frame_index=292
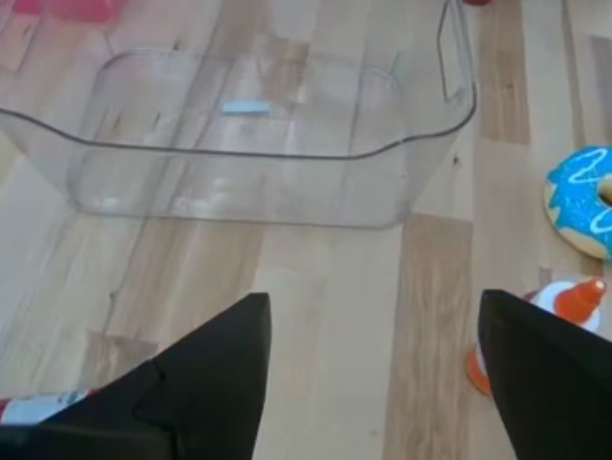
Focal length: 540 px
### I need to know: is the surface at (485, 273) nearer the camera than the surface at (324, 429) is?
Nope.

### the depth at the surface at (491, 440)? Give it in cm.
Depth: 29.0 centimetres.

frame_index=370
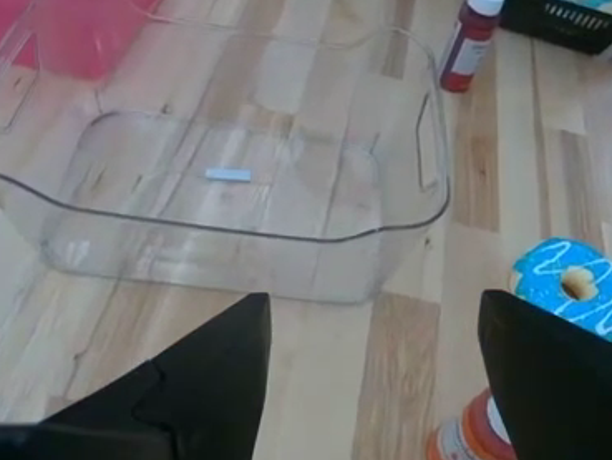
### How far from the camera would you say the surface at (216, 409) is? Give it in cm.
Looks like 7.1 centimetres.

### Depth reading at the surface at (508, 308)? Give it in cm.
Roughly 9.4 centimetres from the viewpoint.

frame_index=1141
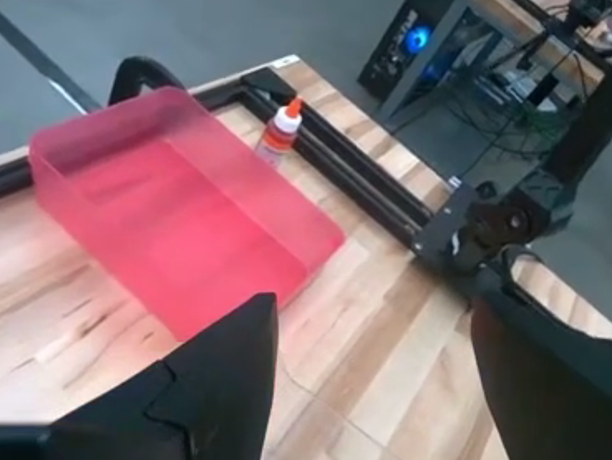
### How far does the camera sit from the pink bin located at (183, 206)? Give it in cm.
Looks like 57.5 centimetres.

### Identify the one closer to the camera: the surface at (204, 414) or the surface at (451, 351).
That would be the surface at (204, 414).

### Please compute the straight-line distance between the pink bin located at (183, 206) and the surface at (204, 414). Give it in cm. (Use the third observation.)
Straight line: 52.7 centimetres.

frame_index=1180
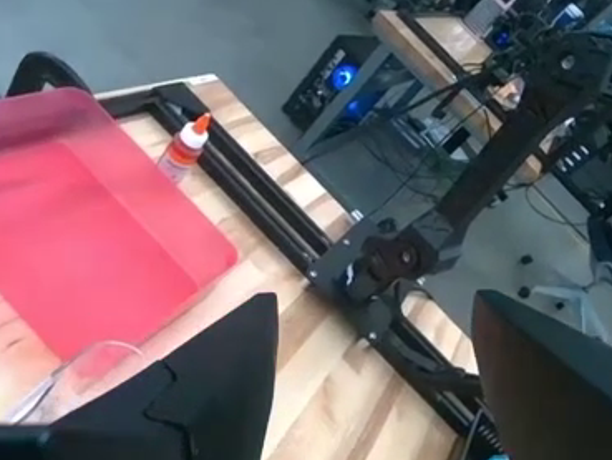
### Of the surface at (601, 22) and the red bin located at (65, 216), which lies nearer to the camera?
Pretty sure it's the red bin located at (65, 216).

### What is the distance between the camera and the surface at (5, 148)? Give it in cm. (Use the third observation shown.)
It's about 163.0 centimetres away.

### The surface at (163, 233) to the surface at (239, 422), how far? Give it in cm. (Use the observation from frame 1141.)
48.3 centimetres

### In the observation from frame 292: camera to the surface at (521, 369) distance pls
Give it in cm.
That's 8.7 centimetres.

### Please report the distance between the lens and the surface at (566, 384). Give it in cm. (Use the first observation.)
7.3 centimetres from the camera.

